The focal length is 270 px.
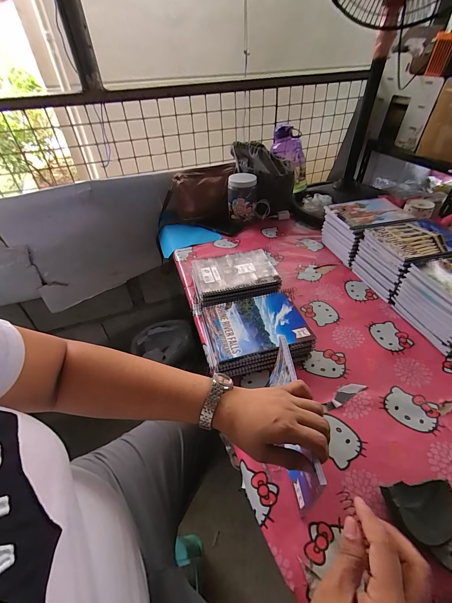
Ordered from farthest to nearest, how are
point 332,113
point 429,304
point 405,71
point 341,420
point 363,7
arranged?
point 332,113
point 405,71
point 363,7
point 429,304
point 341,420

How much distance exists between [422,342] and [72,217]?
3.575 ft

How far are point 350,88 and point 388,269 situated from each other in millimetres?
945

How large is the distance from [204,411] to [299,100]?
1196 mm

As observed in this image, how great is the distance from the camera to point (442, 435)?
0.44m

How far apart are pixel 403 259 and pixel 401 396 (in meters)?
0.30

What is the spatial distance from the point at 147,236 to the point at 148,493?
83.3cm

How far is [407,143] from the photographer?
40.26 inches

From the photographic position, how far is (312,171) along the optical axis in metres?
1.25

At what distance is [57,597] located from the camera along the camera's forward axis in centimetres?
16.3

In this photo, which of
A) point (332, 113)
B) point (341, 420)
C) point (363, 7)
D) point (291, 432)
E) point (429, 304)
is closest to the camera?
point (291, 432)

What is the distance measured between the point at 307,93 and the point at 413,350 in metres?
1.01

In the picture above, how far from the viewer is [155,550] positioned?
36.8 cm

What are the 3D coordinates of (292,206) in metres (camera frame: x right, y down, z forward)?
(0.243, -0.348, 0.994)

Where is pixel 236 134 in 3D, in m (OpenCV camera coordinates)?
(0.039, -0.634, 1.034)

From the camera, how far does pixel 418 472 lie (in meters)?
0.40

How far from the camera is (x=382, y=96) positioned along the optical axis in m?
1.09

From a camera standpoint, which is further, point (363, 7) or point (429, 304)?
point (363, 7)

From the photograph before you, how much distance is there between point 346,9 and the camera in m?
0.69

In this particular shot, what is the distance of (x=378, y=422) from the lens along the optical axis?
0.46 metres

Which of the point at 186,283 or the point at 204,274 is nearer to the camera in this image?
the point at 204,274

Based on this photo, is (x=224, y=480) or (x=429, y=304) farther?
(x=224, y=480)

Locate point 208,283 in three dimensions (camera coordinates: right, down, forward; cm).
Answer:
(-4.2, -4.2, 65.1)
